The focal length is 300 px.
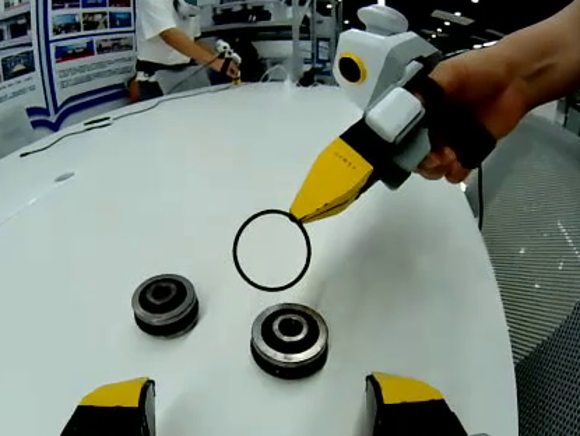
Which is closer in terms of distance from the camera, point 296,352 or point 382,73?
point 296,352

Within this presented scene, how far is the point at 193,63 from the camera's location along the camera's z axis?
59.34 inches

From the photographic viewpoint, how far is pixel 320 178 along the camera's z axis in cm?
15.6

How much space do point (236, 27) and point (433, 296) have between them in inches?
103.45

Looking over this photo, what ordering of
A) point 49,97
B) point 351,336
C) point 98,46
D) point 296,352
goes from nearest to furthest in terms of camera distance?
1. point 296,352
2. point 351,336
3. point 49,97
4. point 98,46

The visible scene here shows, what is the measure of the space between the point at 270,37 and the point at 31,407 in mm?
2941

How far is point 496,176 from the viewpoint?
0.34m

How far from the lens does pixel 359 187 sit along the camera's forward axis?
15.8 centimetres

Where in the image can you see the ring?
(239, 252)

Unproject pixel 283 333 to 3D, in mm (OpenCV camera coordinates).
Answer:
(-3, 60, 147)

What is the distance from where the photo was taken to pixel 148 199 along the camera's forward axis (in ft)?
1.03

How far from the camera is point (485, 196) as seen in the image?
33.4 cm

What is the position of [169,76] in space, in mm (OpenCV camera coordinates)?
(-625, -789, 1382)

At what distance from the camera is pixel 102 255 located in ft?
0.73

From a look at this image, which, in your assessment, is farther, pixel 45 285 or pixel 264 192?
pixel 264 192

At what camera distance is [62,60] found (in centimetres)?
151.6

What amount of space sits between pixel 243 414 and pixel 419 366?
0.344 ft

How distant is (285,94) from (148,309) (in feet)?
3.70
